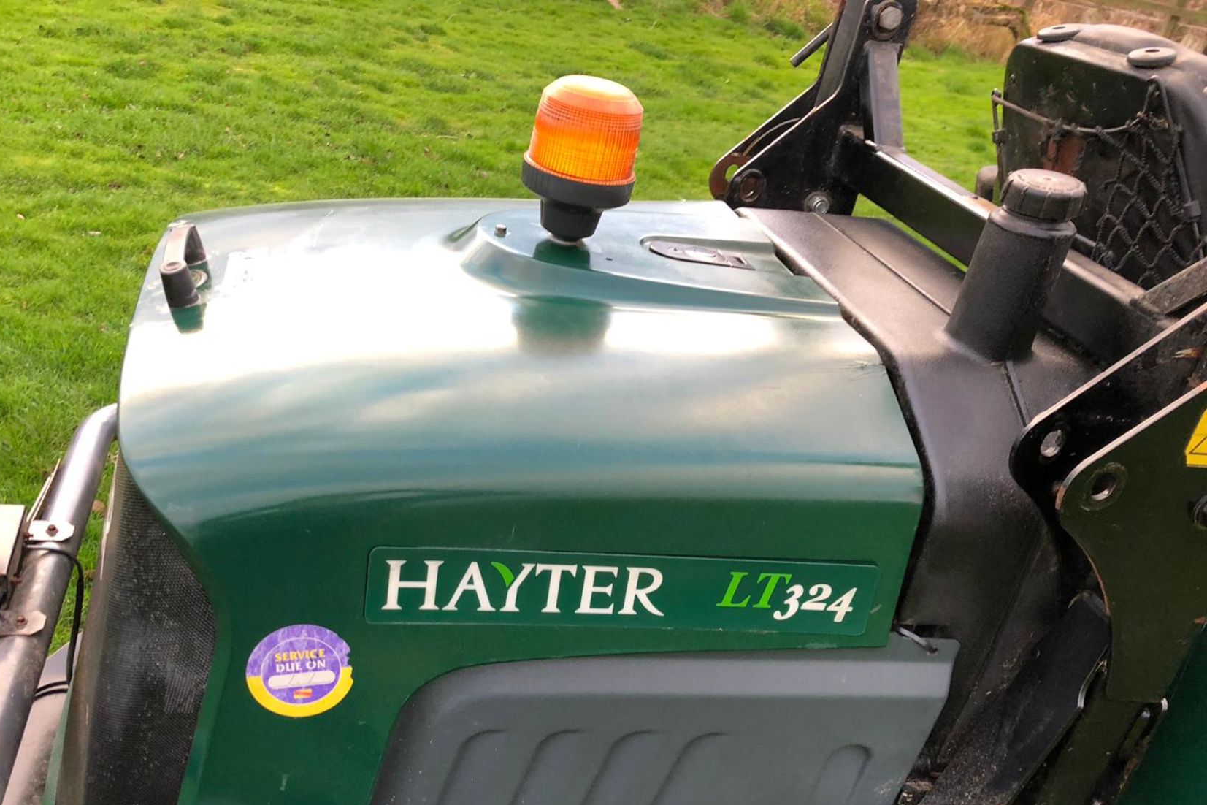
* **the amber beacon lens grasp width:** 0.11 meters.
* **the black fuel cap length estimate:** 0.08 meters.
* **the amber beacon lens length estimate:** 0.18 meters.
